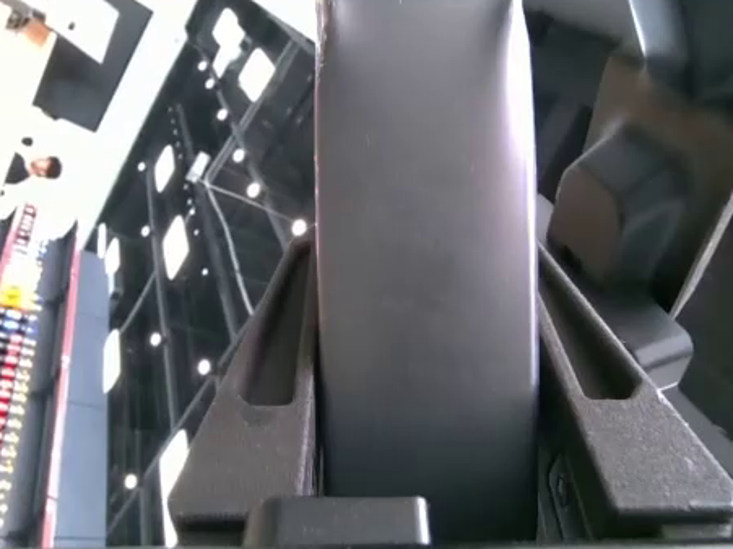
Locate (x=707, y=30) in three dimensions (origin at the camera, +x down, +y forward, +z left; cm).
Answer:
(-6.7, 14.4, -9.3)

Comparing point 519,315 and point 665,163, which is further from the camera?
point 665,163

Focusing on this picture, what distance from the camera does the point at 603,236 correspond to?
182 millimetres

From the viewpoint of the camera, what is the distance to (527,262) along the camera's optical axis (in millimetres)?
81

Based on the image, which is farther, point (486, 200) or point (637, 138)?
point (637, 138)

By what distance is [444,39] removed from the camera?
0.263ft

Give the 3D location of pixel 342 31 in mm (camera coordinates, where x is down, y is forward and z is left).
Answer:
(-37, 81, 4)

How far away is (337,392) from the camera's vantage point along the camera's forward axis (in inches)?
3.20

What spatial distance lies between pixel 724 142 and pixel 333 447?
14.4 cm

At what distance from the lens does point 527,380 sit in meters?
0.081

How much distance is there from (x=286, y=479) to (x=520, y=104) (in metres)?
0.063

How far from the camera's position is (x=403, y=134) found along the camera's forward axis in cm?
8.0

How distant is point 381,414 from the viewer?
81 mm

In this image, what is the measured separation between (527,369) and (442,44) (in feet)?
0.167

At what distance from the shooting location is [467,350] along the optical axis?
81mm

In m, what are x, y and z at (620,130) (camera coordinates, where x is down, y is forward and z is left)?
(-0.048, 0.178, -0.085)

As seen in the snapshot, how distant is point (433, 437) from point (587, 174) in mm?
132

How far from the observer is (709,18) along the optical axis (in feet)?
0.472

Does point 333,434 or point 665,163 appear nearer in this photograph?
point 333,434

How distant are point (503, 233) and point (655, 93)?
119 millimetres

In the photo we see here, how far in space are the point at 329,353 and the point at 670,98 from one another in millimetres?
141
